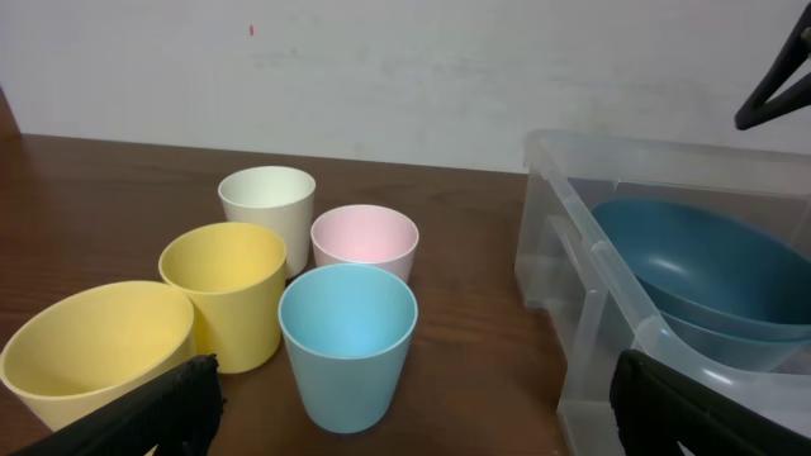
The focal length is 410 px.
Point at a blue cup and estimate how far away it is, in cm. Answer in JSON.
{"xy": [349, 342], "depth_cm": 28.9}
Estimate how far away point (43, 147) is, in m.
0.562
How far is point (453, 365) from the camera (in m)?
0.306
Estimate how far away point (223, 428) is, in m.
0.249
